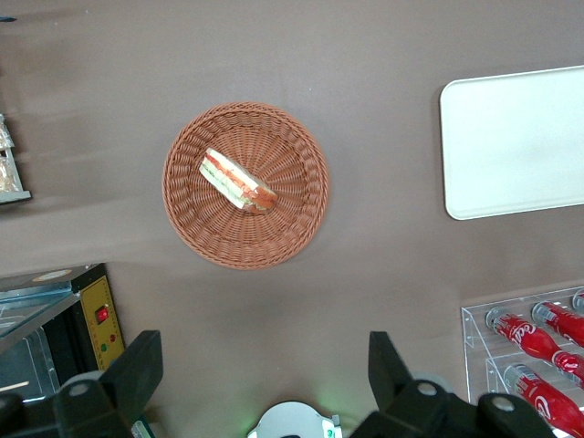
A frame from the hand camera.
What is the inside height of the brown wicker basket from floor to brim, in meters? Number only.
0.043
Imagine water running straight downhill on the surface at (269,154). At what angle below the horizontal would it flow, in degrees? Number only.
0
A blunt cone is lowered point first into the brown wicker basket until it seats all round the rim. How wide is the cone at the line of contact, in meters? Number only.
0.276
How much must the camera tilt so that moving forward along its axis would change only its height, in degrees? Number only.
9
